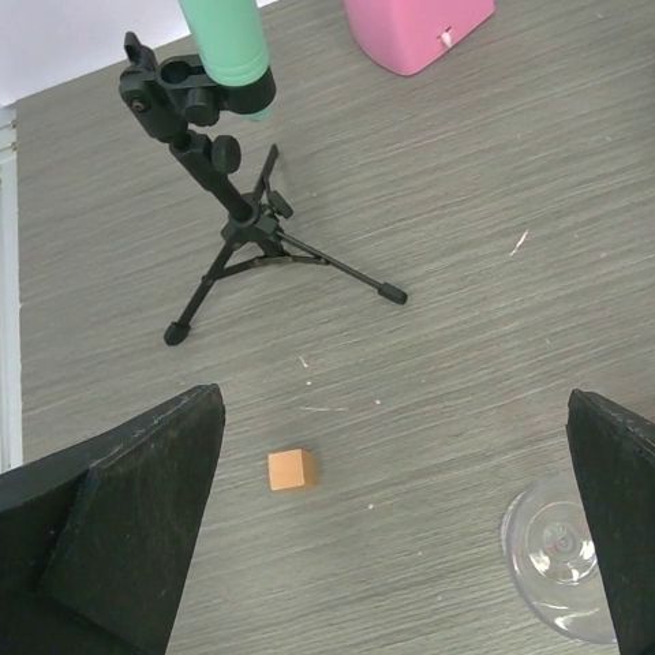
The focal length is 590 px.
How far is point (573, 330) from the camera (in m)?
0.419
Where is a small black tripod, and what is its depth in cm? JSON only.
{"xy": [172, 96], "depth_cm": 28.9}
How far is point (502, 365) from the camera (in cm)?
42.1
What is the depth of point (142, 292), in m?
0.496
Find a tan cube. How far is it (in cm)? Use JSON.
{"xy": [294, 474], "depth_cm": 39.8}
